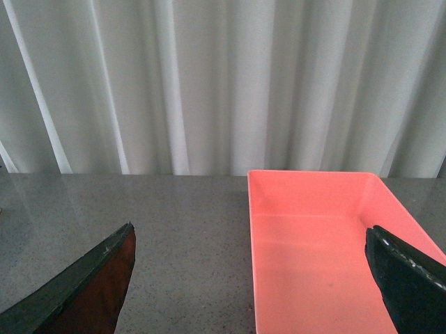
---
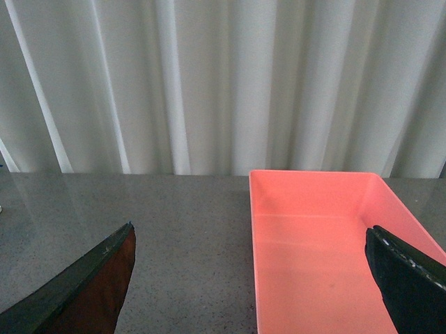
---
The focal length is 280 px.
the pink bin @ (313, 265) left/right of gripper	right
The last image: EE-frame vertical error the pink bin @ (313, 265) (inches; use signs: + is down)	11.8
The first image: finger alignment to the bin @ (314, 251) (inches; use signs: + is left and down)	-6.0, 11.8
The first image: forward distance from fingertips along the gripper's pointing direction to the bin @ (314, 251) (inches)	10.9
